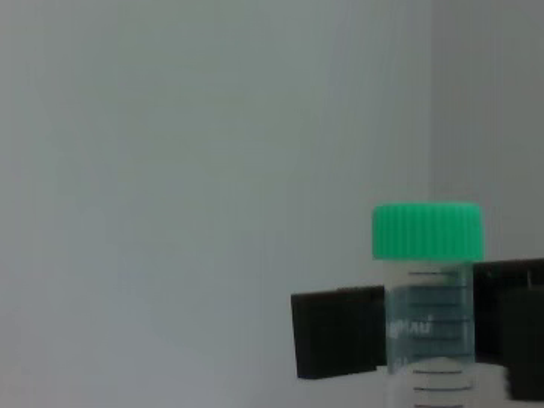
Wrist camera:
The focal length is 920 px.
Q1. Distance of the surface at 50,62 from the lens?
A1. about 0.522 m

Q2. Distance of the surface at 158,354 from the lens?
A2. about 0.618 m

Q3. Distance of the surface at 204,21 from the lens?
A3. about 0.656 m

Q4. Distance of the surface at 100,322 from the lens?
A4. about 0.565 m

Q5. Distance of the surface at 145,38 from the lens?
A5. about 0.598 m

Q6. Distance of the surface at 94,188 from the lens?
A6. about 0.557 m

